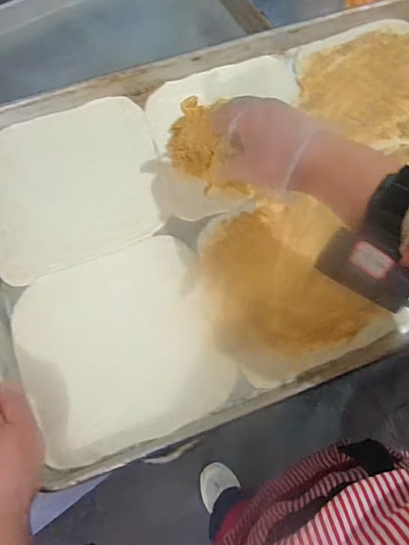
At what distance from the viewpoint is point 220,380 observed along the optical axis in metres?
0.425

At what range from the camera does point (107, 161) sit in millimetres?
506

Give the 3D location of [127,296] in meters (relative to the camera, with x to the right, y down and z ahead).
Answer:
(-0.074, 0.024, 0.457)

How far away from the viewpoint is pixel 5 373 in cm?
42.6

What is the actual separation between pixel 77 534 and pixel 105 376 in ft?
3.150

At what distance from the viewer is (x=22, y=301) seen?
45.5 centimetres

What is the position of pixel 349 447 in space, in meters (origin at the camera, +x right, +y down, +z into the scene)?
(0.137, 0.164, 0.399)

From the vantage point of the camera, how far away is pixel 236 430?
1259 millimetres

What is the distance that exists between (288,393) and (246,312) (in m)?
0.088

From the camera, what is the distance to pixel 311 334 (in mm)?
422

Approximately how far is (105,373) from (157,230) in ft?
0.499

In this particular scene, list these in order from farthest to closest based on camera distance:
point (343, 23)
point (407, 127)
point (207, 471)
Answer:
point (207, 471) → point (343, 23) → point (407, 127)

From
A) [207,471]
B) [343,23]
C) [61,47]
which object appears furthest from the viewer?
[207,471]

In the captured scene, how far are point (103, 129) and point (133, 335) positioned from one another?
0.242 meters

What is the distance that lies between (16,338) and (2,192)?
163mm

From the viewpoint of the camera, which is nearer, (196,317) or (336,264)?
(336,264)

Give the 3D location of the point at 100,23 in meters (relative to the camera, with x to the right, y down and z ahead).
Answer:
(-0.138, -0.343, 0.618)

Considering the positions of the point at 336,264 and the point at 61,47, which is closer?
the point at 336,264

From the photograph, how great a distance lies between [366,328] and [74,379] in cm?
28.4

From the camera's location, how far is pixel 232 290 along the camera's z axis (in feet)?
1.451

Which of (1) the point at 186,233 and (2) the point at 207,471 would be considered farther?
(2) the point at 207,471

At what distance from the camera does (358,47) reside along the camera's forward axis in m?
0.538

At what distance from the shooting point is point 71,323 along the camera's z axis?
17.60 inches
